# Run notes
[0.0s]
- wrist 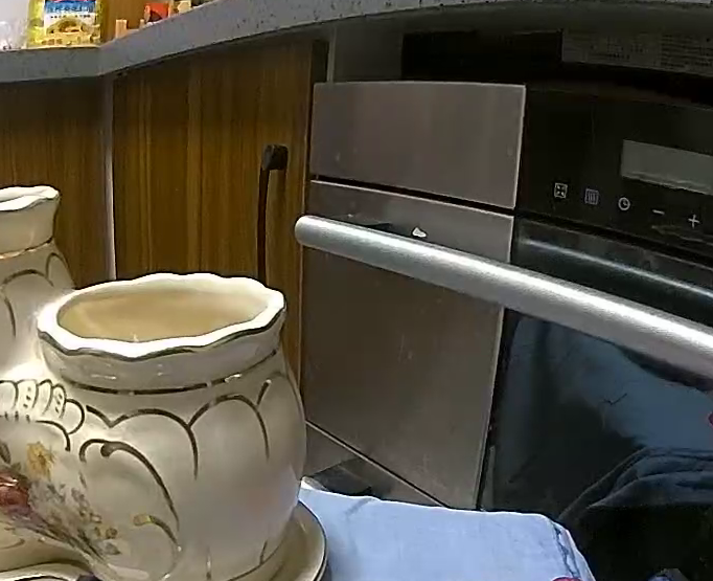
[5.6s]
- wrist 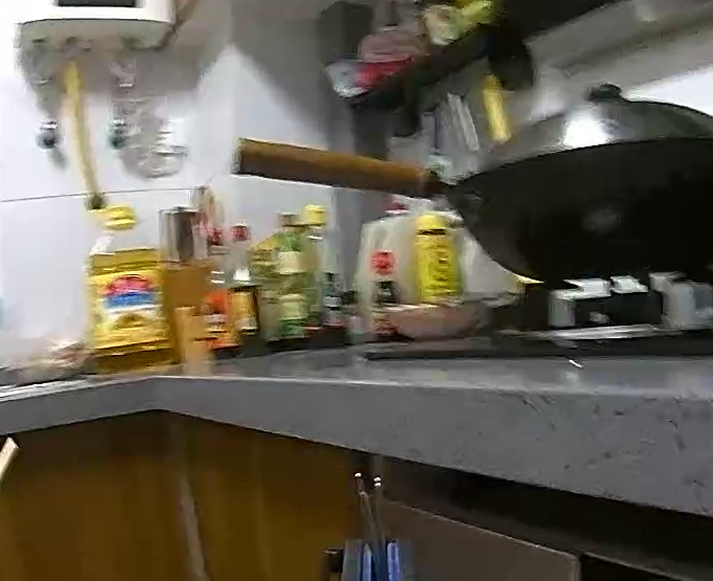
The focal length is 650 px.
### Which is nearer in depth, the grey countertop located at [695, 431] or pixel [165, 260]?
The grey countertop located at [695, 431].

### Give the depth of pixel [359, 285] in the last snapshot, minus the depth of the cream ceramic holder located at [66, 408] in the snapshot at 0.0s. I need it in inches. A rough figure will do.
41 inches.

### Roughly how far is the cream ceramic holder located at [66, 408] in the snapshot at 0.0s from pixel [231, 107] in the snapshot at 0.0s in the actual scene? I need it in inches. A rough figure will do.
18 inches.

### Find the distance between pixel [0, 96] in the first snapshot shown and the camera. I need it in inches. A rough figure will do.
29 inches.

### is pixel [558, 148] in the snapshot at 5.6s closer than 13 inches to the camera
No.

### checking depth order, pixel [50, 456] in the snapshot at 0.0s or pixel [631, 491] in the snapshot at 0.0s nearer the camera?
Pixel [50, 456] in the snapshot at 0.0s.

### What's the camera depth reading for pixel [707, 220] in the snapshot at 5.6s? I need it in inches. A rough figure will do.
19 inches.

